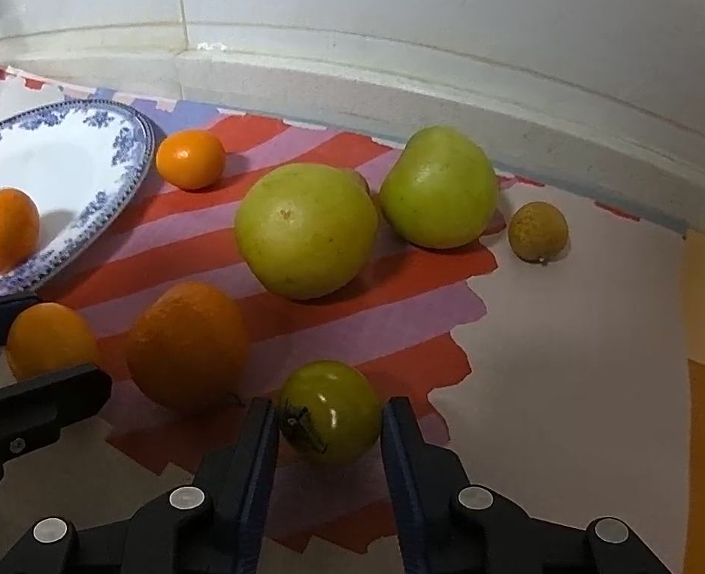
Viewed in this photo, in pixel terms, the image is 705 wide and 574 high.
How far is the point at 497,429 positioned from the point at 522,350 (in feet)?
0.116

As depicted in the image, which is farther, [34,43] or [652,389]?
[34,43]

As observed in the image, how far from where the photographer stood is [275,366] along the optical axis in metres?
0.159

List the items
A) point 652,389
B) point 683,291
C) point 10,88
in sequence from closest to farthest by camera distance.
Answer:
point 652,389 < point 683,291 < point 10,88

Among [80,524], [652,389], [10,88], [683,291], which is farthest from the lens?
[10,88]

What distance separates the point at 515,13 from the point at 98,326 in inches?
9.02

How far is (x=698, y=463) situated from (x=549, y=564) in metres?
0.120

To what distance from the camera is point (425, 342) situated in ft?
0.550

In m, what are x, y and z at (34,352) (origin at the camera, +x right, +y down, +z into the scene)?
(-0.101, 0.021, 0.122)

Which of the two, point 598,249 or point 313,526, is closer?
point 313,526

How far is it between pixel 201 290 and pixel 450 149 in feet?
0.350

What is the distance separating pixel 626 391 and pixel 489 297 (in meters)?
0.068

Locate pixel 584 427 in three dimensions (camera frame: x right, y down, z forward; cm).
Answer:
(8.2, 4.9, 14.4)

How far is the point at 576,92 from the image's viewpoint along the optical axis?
193 mm

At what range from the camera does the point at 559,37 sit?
178 millimetres

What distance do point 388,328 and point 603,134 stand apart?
0.143 metres

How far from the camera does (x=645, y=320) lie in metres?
0.174

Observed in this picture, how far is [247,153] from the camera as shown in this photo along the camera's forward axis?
0.241m

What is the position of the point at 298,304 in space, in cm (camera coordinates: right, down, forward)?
(-2.1, 0.7, 17.8)

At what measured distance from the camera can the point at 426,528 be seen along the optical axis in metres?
0.073

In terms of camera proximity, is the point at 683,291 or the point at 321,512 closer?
the point at 321,512

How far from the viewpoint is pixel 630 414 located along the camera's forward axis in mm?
147

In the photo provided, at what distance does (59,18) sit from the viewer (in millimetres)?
271
